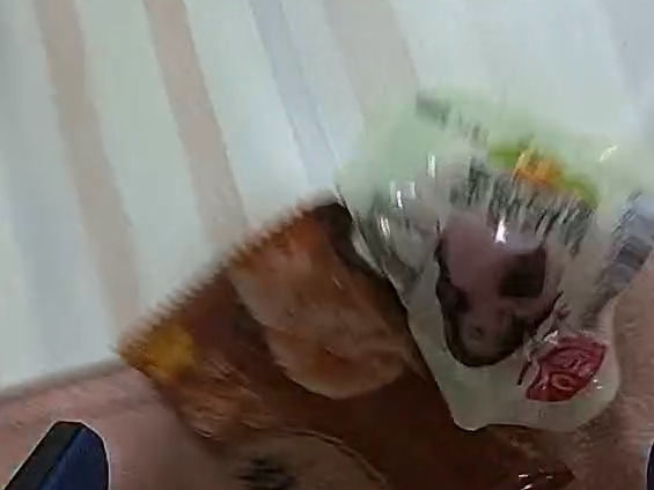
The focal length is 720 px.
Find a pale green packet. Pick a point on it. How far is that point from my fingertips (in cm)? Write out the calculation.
Where the fingertips would meet: at (385, 427), depth ≈ 12.9 cm
Pale green packet: at (505, 227), depth ≈ 12.4 cm
Ahead = object depth - fingertip depth = 12.4 - 12.9 = -0.5 cm
Right of the fingertips ≈ 2.1 cm
Down from the fingertips ≈ -3.7 cm
Total distance = sqrt(ahead^2 + right^2 + down^2) = sqrt((-0.5)^2 + 2.1^2 + (-3.7)^2) = 4.3 cm
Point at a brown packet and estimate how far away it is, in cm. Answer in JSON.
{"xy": [293, 363], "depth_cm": 14.0}
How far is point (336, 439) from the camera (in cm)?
14.0
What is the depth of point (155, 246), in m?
0.160
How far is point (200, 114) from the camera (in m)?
0.160
